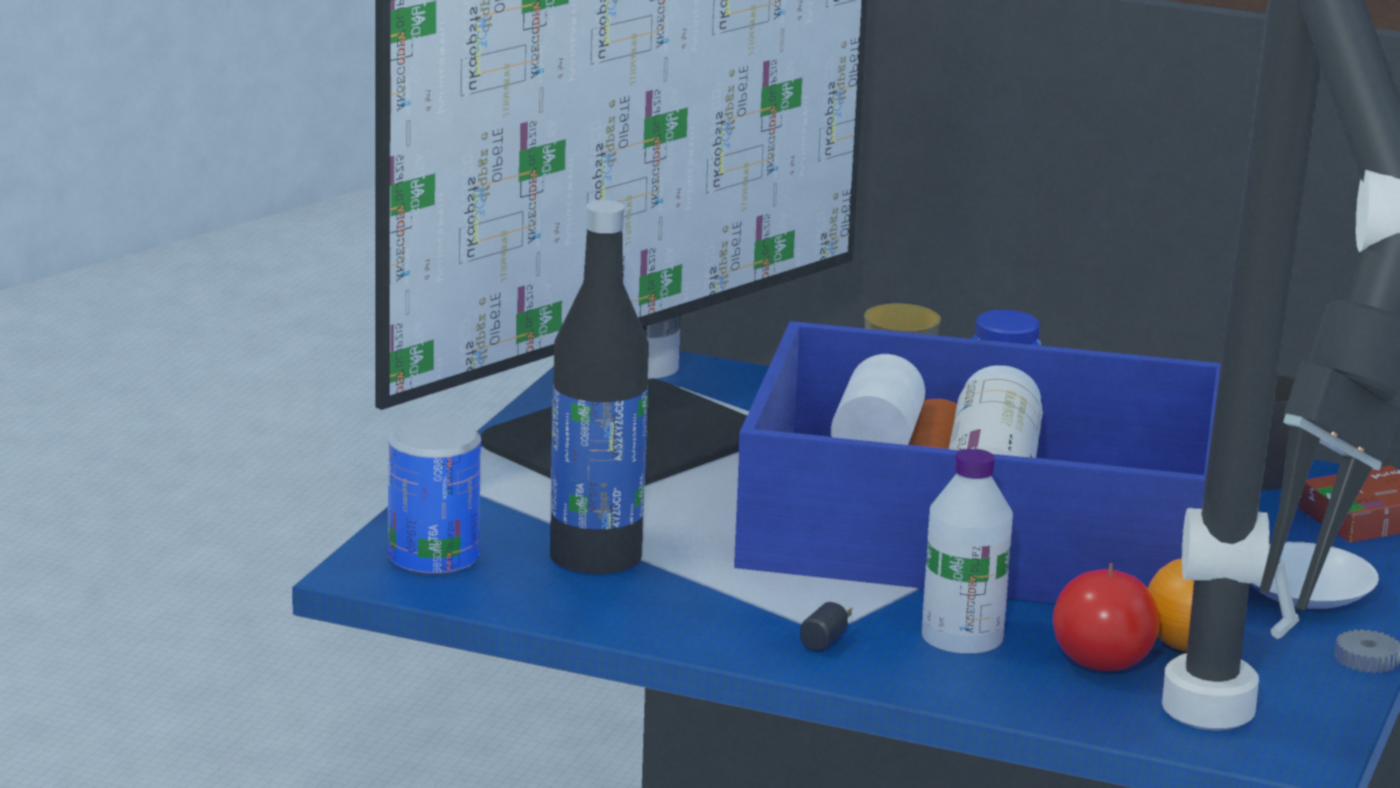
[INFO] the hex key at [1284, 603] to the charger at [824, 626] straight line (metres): 0.54
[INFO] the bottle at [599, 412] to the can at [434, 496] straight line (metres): 0.15
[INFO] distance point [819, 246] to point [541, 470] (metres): 0.37
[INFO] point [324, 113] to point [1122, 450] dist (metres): 3.16
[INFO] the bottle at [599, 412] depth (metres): 2.73
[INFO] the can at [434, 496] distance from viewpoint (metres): 2.75
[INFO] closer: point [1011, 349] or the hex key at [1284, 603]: hex key at [1284, 603]
